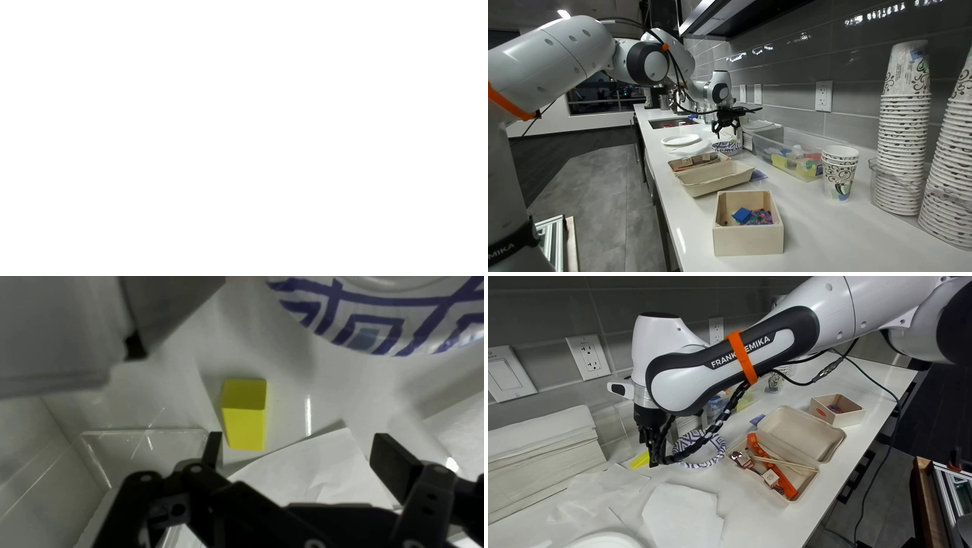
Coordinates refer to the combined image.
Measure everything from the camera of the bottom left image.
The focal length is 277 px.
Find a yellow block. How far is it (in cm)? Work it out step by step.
Position in the image: (246, 416)
Edge pixels: (221, 413), (266, 415)
Span in the image = sqrt((266 - 221)^2 + (415 - 413)^2) = 45 px
Real span: about 3.0 cm
Distance = focal length * real span / span in the image = 277 * 3.0 / 45 = 18.5 cm
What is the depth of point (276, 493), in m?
0.253
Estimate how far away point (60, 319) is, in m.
0.052
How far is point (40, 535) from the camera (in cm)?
21.2
